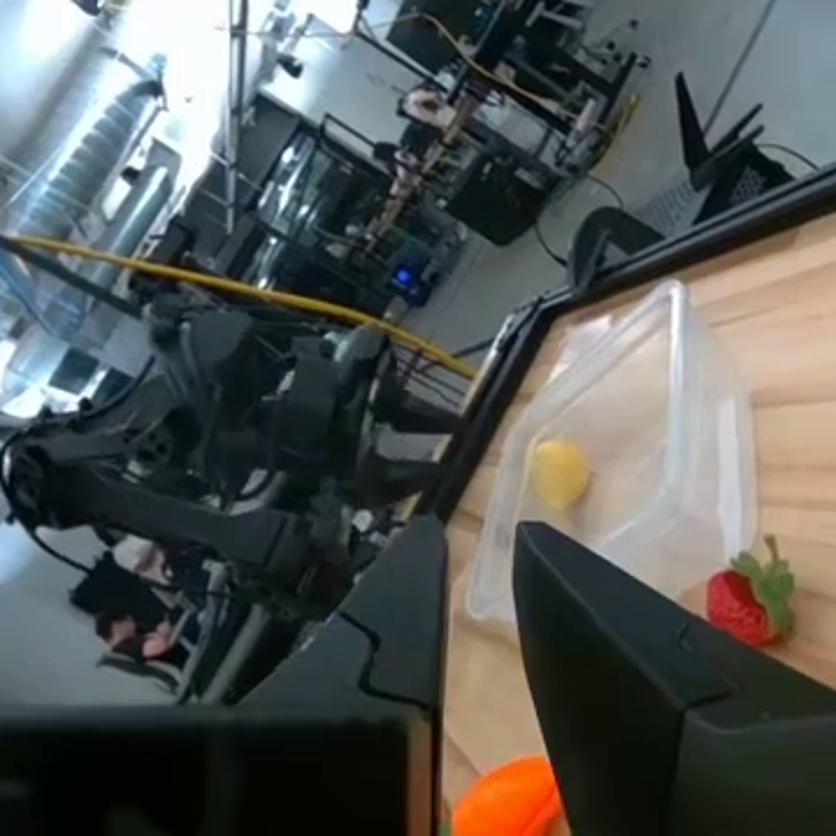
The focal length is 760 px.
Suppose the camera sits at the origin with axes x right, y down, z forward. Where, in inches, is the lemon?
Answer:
(4.6, 1.0, 20.5)
